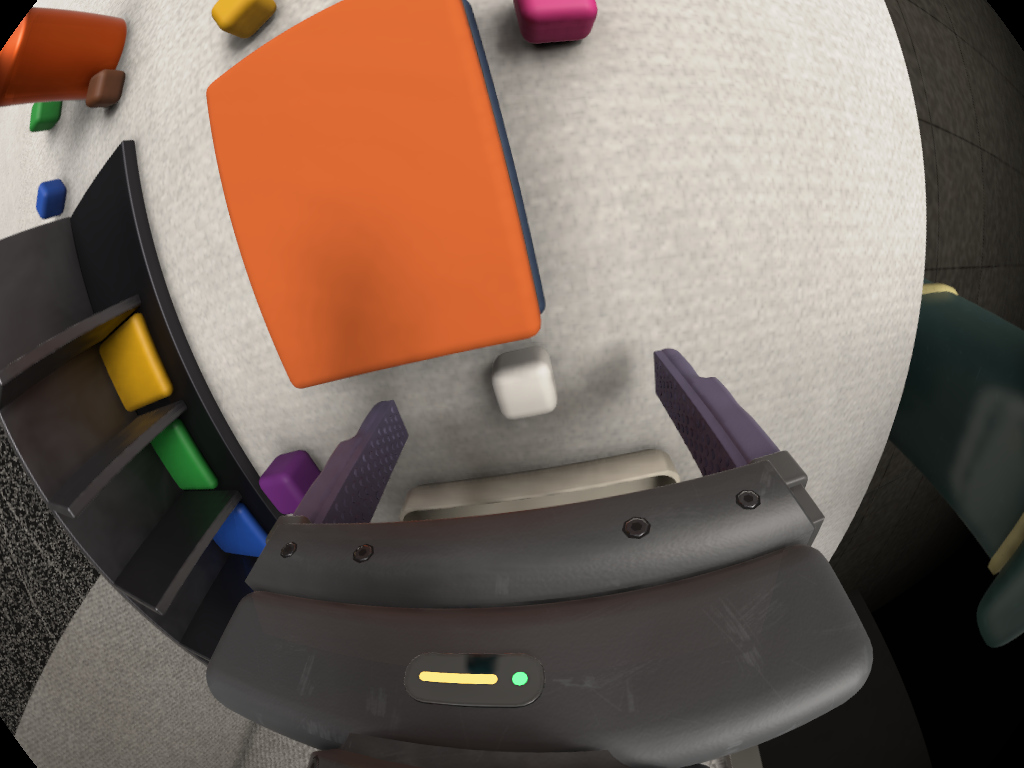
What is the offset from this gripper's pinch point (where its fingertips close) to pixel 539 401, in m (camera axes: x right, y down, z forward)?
(0.007, 0.002, 0.002)

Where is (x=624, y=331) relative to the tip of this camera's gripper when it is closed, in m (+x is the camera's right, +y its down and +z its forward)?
(0.048, -0.030, 0.013)

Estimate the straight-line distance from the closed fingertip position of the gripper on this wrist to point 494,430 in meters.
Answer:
0.05

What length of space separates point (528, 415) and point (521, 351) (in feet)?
0.09

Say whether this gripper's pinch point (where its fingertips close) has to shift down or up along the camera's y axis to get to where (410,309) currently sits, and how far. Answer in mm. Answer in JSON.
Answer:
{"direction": "up", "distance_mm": 30}

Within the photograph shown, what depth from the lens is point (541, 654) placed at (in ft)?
0.13

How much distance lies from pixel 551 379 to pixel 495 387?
0.02 meters

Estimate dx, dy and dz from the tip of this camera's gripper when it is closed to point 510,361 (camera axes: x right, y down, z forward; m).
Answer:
(-0.005, -0.015, 0.004)

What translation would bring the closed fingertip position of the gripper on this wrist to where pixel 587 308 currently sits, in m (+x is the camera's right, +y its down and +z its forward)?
(0.029, -0.039, 0.009)

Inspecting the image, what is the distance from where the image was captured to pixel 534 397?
15.4cm

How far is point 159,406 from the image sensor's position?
0.19 m

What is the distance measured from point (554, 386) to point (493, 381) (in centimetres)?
2.6

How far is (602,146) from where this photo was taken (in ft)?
0.42

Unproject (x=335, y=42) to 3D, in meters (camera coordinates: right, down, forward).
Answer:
(-0.057, -0.111, 0.072)

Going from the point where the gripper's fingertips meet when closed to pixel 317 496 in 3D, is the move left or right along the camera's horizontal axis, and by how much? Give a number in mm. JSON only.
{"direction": "left", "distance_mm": 66}

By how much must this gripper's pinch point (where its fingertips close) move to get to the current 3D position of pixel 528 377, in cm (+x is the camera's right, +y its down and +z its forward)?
(0.2, -0.8, -0.3)

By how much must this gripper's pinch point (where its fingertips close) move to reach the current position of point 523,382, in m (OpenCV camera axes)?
(0.000, -0.006, -0.002)

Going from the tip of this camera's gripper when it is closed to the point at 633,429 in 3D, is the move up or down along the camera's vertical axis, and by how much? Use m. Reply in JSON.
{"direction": "down", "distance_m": 0.019}

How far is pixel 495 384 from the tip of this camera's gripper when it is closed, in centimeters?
1.3

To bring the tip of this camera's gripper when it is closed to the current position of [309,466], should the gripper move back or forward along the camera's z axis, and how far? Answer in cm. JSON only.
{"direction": "forward", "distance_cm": 5.0}
